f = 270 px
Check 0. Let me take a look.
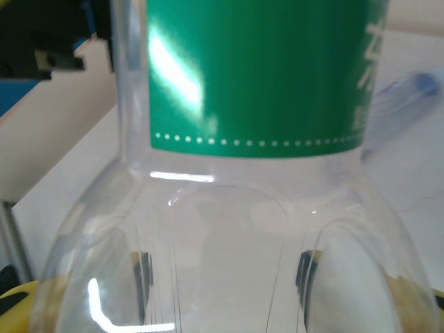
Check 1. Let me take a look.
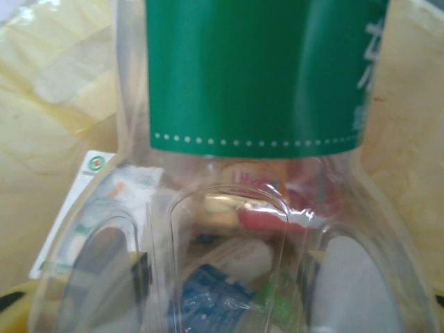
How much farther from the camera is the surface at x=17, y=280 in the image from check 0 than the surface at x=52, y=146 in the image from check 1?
29.3 cm.
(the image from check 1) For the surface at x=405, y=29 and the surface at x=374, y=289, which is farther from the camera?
The surface at x=405, y=29.
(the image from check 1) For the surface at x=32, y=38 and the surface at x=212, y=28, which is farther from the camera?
The surface at x=32, y=38.
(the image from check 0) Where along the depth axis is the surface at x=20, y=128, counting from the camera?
About 60.0 cm.
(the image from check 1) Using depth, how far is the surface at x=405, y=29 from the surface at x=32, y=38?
About 17.3 cm.
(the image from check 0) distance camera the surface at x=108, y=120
About 63.6 cm.
